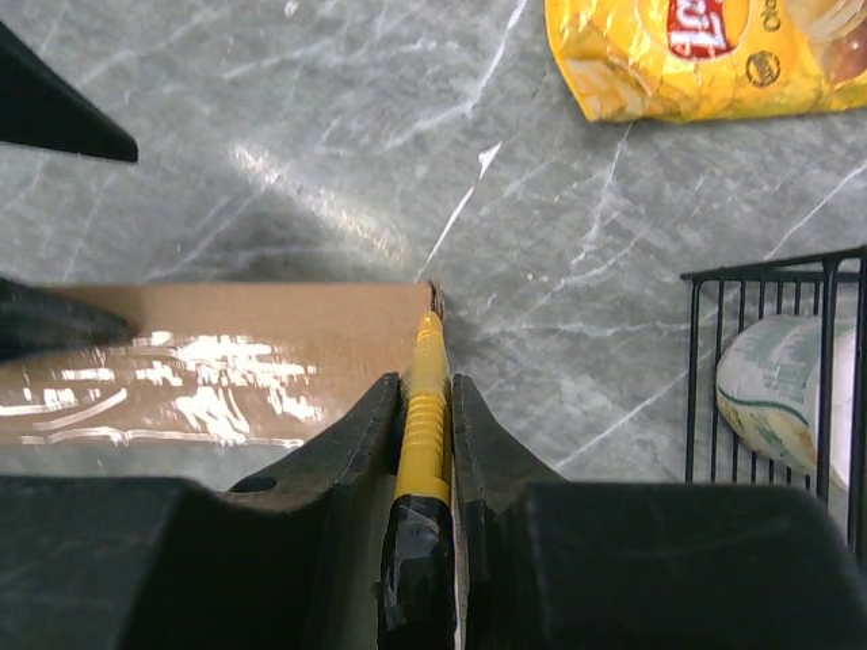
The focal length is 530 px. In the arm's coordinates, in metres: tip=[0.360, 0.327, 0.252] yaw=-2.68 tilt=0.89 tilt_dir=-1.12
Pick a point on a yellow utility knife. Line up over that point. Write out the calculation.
Yellow utility knife: pixel (424, 447)
Going straight down, the gripper lands at: (424, 388)
Gap right in the image ≈ 0.002 m
Gap up in the image ≈ -0.007 m
Image right, in the arm's axes = (cos(yaw), sin(yaw)) = (cos(-2.68), sin(-2.68)) = (-0.895, -0.445)
Image up, in the arm's axes = (-sin(yaw), cos(yaw)) = (0.445, -0.895)
Move = gap right · image right + gap up · image up = 0.002 · (-0.895, -0.445) + (-0.007) · (0.445, -0.895) = (-0.005, 0.005) m
New position = tip + move = (0.360, 0.327) + (-0.005, 0.005) = (0.355, 0.332) m
Length of the move = √((-0.005)² + 0.005²) = 0.007 m
Lined up before the move (within 0.02 m)? 0.007 < 0.02, so yes
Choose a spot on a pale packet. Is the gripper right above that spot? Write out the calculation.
Pale packet: pixel (779, 386)
Going straight down, the gripper lands at: (424, 388)
Gap right in the image ≈ 0.198 m
Gap up in the image ≈ -0.017 m
Image right, in the arm's axes = (cos(yaw), sin(yaw)) = (cos(-2.68), sin(-2.68)) = (-0.895, -0.445)
Image up, in the arm's axes = (-sin(yaw), cos(yaw)) = (0.445, -0.895)
Move = gap right · image right + gap up · image up = 0.198 · (-0.895, -0.445) + (-0.017) · (0.445, -0.895) = (-0.185, -0.073) m
New position = tip + move = (0.360, 0.327) + (-0.185, -0.073) = (0.175, 0.254) m
Length of the move = √((-0.185)² + (-0.073)²) = 0.199 m
Lined up (within 0.02 m)? 0.199 ≥ 0.02, so no
